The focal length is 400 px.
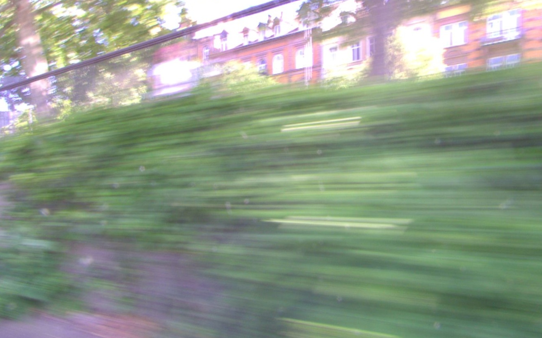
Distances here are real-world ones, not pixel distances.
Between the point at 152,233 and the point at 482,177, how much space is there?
264 centimetres

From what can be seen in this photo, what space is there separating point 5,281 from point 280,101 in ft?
15.6

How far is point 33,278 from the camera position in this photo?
185 inches

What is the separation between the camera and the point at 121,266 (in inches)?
164

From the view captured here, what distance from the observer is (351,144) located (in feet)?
8.39

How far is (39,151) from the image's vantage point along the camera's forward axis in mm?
4658

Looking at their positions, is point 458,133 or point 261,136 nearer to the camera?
point 458,133

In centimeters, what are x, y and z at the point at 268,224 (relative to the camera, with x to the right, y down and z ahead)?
(-2, 33, 249)

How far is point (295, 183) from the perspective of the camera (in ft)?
8.09

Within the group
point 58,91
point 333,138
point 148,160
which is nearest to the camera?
point 333,138

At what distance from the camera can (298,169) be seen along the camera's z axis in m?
2.59

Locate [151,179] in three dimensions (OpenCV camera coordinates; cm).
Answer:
(-99, 9, 338)

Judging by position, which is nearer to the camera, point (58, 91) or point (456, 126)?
point (456, 126)

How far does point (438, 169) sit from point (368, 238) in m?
0.48

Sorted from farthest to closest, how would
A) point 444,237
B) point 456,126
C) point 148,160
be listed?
point 148,160, point 456,126, point 444,237

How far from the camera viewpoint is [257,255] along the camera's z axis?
9.59 feet

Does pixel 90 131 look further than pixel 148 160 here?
Yes

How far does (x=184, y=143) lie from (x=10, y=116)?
4258 mm

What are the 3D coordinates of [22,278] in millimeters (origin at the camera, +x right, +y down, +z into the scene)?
(-2983, 1271, 4866)

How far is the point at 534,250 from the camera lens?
1.82m

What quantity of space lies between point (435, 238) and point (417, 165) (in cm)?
57

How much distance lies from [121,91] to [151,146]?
0.85m

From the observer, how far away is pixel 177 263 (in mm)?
3535
